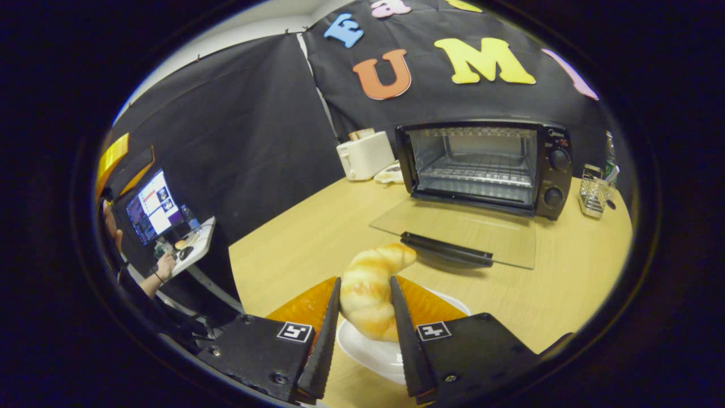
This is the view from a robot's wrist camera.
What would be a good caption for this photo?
A robot gripper holds a croissant in front of an open toaster oven.
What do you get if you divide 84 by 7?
Dividing 84 by 7 gives 12.
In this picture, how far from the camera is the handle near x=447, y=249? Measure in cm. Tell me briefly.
21.1 centimeters.
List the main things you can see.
Croissant, white plate, toaster oven, white toaster, wooden table, colourful letters, screen
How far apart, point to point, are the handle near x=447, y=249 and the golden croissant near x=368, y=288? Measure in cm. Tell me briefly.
Around 14.6 centimeters.
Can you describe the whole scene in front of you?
My two gripper fingers are holding a piece of bread over a white plate on a light wooden table. A black toaster oven with its glass door open stands further back, near a white toaster. Dark fabric hangs behind the table with colourful letters on it, and a screen and a person's arm are visible off to the left.
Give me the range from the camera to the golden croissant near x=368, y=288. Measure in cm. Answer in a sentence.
The golden croissant near x=368, y=288 sits about 11.1 centimeters away.
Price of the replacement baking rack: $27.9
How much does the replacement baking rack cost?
The replacement baking rack costs $27.9.
